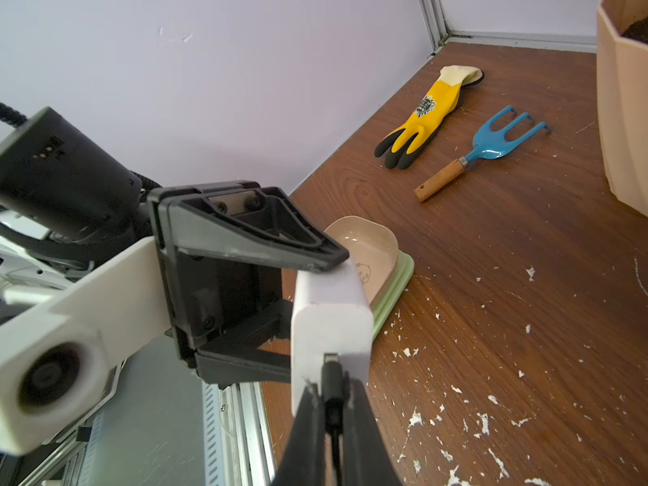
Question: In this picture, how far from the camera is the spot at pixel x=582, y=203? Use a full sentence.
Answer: The camera is separated from the spot at pixel x=582, y=203 by 0.315 metres.

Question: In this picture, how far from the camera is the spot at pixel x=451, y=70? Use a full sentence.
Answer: The camera is separated from the spot at pixel x=451, y=70 by 0.510 metres.

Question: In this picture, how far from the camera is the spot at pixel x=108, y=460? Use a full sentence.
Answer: The camera is separated from the spot at pixel x=108, y=460 by 0.566 metres.

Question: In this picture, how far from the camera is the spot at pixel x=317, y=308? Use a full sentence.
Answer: The camera is separated from the spot at pixel x=317, y=308 by 0.092 metres.

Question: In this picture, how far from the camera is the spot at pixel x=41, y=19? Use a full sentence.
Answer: The camera is separated from the spot at pixel x=41, y=19 by 0.430 metres.

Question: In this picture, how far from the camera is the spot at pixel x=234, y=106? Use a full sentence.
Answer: The camera is separated from the spot at pixel x=234, y=106 by 0.591 metres.

